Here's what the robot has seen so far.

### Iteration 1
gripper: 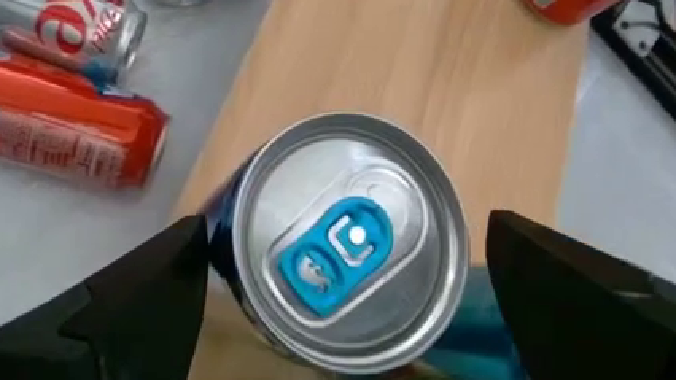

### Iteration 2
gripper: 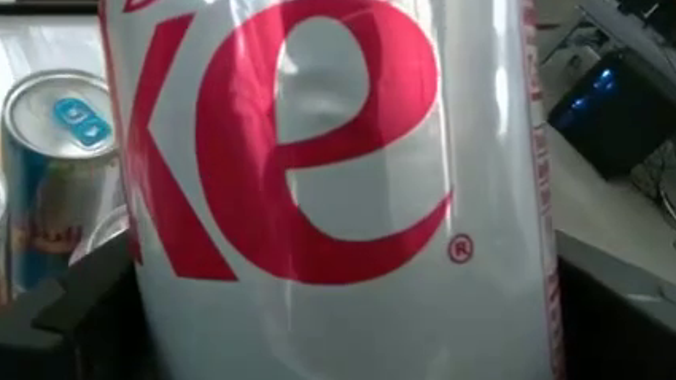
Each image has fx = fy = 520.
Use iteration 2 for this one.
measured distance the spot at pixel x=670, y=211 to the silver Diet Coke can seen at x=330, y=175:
3192 millimeters

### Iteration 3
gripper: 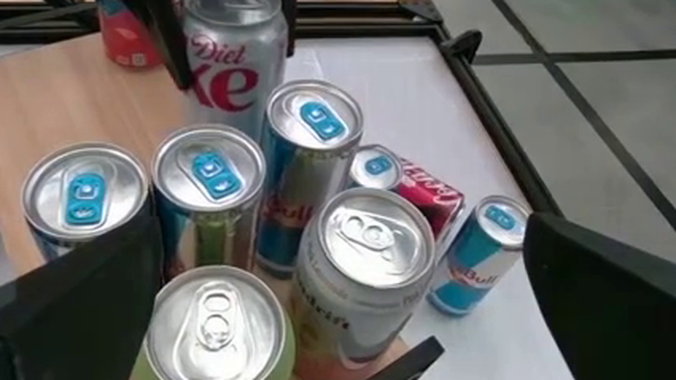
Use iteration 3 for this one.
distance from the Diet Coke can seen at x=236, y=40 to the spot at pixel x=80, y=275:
215 millimeters

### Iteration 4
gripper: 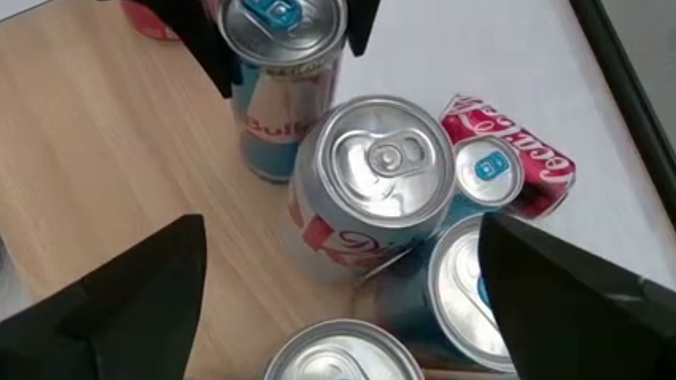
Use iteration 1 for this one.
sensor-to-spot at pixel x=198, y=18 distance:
396 millimeters

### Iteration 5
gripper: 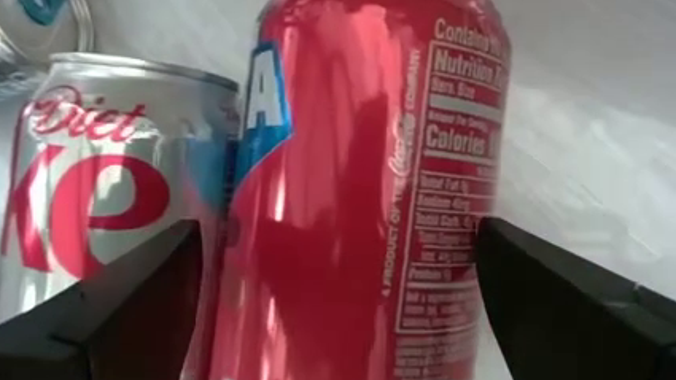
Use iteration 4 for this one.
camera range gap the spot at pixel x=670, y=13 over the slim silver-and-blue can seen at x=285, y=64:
1618 millimeters
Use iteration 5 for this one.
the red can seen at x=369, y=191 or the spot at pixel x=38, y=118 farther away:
The spot at pixel x=38, y=118

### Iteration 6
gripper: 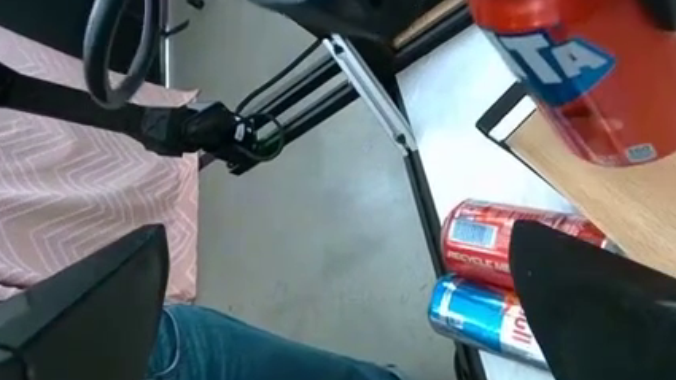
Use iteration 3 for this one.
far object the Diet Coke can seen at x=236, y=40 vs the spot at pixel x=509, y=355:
The spot at pixel x=509, y=355
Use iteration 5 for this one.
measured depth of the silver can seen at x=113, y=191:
116 millimeters
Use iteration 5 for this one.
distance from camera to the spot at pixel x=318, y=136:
97 millimeters
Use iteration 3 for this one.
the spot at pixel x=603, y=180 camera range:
2008 millimeters
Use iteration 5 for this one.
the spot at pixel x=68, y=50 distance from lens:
170 millimeters
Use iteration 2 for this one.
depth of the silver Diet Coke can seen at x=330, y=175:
62 millimeters
